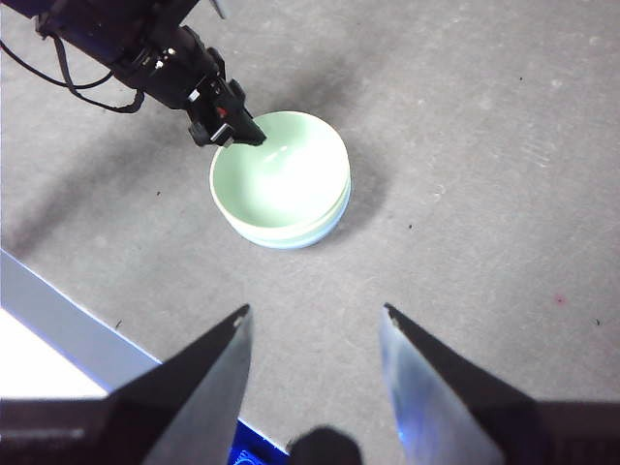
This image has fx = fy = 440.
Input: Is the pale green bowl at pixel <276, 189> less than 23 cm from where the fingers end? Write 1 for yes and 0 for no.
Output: 0
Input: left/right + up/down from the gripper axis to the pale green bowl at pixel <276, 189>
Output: left: 4.4 cm, down: 5.8 cm
